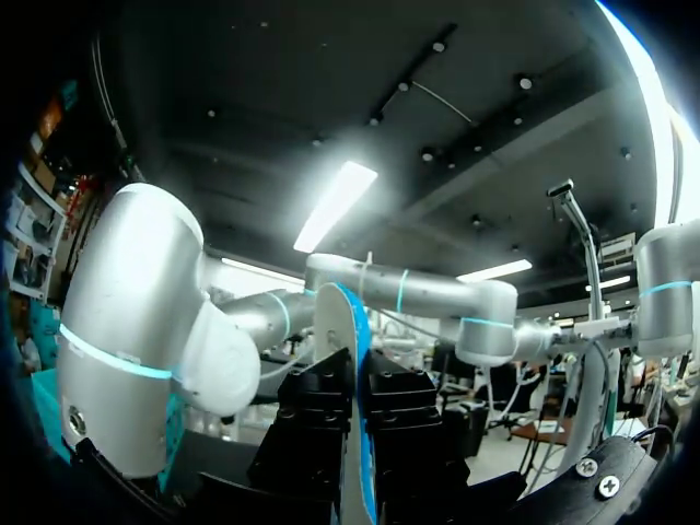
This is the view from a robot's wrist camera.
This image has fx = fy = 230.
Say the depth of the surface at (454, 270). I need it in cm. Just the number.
411.4
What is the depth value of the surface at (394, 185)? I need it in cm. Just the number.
244.4
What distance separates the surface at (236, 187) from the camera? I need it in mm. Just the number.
2711
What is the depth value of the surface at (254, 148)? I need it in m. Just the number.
2.093
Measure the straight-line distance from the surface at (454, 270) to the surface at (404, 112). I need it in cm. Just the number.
321.8
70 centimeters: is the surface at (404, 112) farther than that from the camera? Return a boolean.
True
